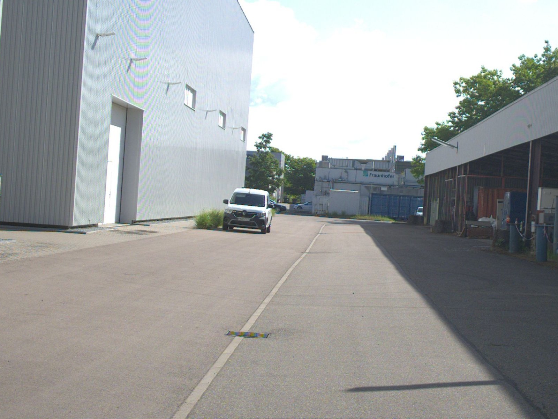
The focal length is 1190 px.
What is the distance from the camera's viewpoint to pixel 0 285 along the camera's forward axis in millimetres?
16367

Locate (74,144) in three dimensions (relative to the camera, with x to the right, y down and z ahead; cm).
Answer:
(-601, -188, 3519)

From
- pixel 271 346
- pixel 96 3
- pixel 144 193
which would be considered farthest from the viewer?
pixel 144 193

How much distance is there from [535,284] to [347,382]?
15252mm

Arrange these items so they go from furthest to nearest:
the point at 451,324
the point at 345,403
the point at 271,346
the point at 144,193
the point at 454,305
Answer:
the point at 144,193 → the point at 454,305 → the point at 451,324 → the point at 271,346 → the point at 345,403

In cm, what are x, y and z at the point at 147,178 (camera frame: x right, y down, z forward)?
(-507, -119, 4613)

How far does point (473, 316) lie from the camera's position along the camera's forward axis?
16.4m

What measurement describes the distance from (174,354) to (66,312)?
119 inches

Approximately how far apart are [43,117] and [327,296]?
1808 cm

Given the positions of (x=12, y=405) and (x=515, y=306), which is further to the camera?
(x=515, y=306)

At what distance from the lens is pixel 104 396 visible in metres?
8.94

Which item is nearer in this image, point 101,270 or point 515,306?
point 515,306

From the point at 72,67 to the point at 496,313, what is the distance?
21030mm

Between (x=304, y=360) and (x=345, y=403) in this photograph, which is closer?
(x=345, y=403)

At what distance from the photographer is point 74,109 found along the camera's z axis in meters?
35.2

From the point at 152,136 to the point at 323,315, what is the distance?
101ft

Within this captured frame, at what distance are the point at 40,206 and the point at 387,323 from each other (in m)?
21.7

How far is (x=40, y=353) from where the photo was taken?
423 inches

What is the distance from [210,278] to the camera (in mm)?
21399

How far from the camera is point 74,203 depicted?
35.2 meters

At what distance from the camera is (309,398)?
944cm

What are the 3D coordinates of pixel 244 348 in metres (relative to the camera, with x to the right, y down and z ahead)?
(-0.37, 1.46, 12.65)

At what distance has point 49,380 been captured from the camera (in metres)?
9.37
